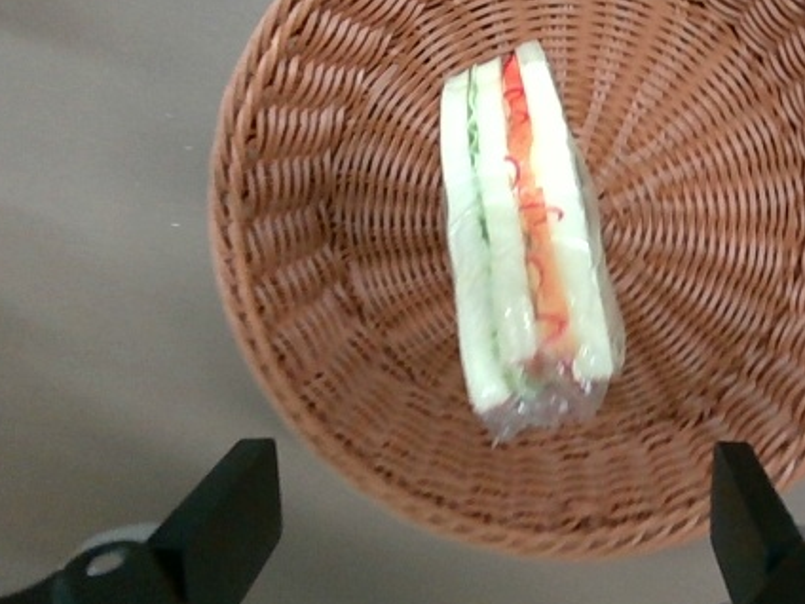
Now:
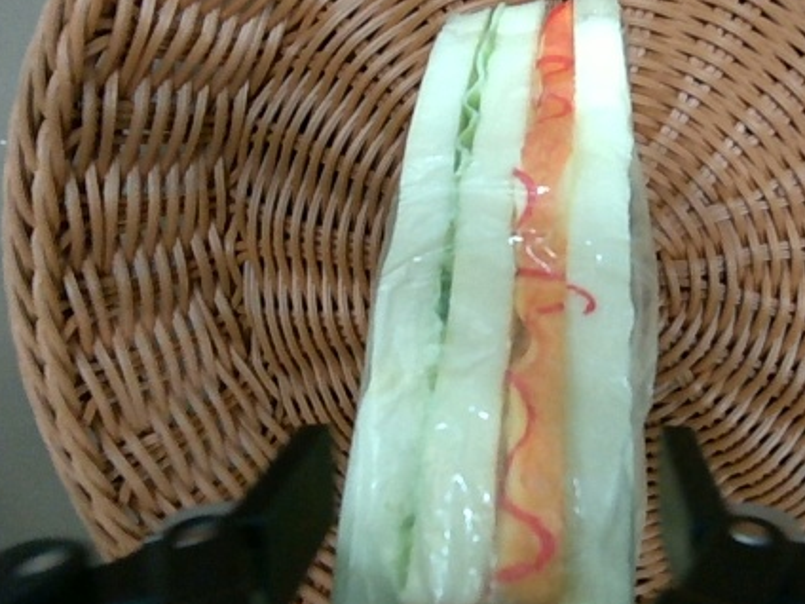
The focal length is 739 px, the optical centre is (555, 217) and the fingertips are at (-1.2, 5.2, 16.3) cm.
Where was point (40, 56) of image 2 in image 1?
[219, 157]
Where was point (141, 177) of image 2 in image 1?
[282, 220]
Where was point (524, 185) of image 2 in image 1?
[512, 163]
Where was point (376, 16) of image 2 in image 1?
[399, 89]
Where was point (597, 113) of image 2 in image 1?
[543, 115]
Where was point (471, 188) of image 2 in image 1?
[484, 172]
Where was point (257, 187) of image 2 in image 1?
[347, 212]
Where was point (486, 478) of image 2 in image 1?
[526, 304]
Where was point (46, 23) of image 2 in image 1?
[219, 138]
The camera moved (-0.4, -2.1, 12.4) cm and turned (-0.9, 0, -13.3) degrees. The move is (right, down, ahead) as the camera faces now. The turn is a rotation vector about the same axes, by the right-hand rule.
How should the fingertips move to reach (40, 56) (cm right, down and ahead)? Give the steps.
In image 1: (219, 157)
Lens distortion: small
Without the rotation = (219, 157) rotated by (0.9, 0, 13.3) degrees = (242, 69)
Disparity in x = 242 - 40 = 202 px
Pixels from centre = 242 - 555 = -313 px
Depth = (focal length × move right - pixels from centre × move ahead) / disparity = (739 × (-0.4) - (-313) × 12.4) / 202 = (-295.6 - (-3881.2)) / 202 = 3585.6 / 202 = 17.8 cm
Right of the camera ≈ -12.6 cm
Down from the camera ≈ -3.9 cm
From the fingertips = (right, down, depth) - fingertips = (-12.6, -3.9, 17.8) - (-1.2, 5.2, 16.3) = (-11.4, -9.1, 1.5) cm
Would closing now pinch that exact spot? no
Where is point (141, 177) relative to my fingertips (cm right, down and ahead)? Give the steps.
In image 1: (282, 220)
Lens distortion: small
Without the rotation = (282, 220) rotated by (0.9, 0, 13.3) degrees = (290, 146)
Disparity in x = 290 - 141 = 149 px
Pixels from centre = 290 - 555 = -265 px
Depth = (focal length × move right - pixels from centre × move ahead) / disparity = (739 × (-0.4) - (-265) × 12.4) / 149 = (-295.6 - (-3286)) / 149 = 2990.4 / 149 = 20.1 cm
Right of the camera = (x - centre x) × depth / focal length = (141 - 555) × 20.1 / 739 = -11.3 cm
Down from the camera = (y - centre y) × depth / focal length = (177 - 217) × 20.1 / 739 = -1.1 cm
From the fingertips = (right, down, depth) - fingertips = (-11.3, -1.1, 20.1) - (-1.2, 5.2, 16.3) = (-10.1, -6.3, 3.8) cm
Would closing now pinch that exact spot? no
